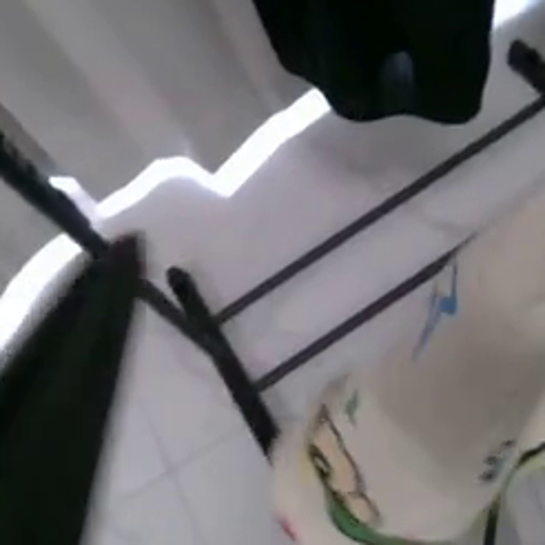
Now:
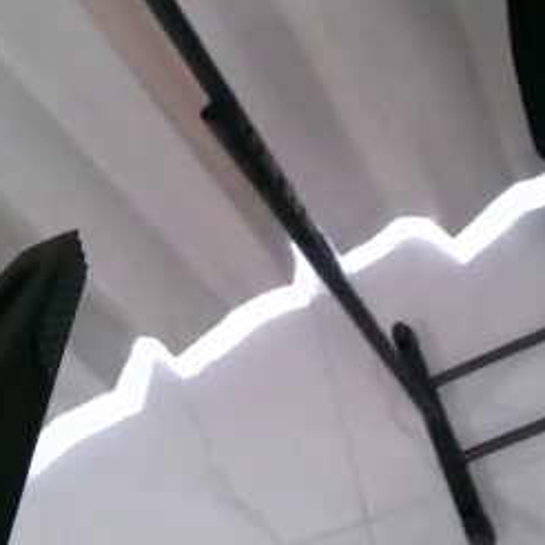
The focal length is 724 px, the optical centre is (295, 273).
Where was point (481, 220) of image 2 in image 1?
[241, 153]
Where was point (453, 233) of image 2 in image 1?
[212, 169]
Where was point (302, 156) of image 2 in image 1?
[36, 107]
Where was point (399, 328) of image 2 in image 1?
[174, 274]
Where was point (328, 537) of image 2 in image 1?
[136, 496]
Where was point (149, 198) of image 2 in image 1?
out of view
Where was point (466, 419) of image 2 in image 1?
[252, 352]
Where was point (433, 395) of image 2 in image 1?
[216, 335]
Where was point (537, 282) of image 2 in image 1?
[301, 206]
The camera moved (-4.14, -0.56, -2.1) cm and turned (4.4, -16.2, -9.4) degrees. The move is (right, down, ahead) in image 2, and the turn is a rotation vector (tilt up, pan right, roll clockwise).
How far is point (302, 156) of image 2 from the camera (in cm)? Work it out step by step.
Same point in image 1: (36, 107)
Lens distortion: small
Without the rotation = (36, 107) rotated by (-4.4, 16.2, 9.4) degrees = (276, 151)
Shift in x = 276 - 302 = -26 px
Pixels from centre = 276 - 295 = -19 px
Depth = (focal length × move right - pixels from centre × move ahead) / shift = (724 × (-4.14) - (-19) × (-2.1)) / (-26) = (-2997.36 - 39.9) / (-26) = -3037.26 / (-26) = 116.8 cm
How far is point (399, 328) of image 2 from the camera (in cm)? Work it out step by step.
Same point in image 1: (174, 274)
Lens distortion: small
Without the rotation = (174, 274) rotated by (-4.4, 16.2, 9.4) degrees = (376, 327)
Shift in x = 376 - 399 = -23 px
Pixels from centre = 376 - 295 = 81 px
Depth = (focal length × move right - pixels from centre × move ahead) / shift = (724 × (-4.14) - 81 × (-2.1)) / (-23) = (-2997.36 - (-170.1)) / (-23) = -2827.26 / (-23) = 122.9 cm
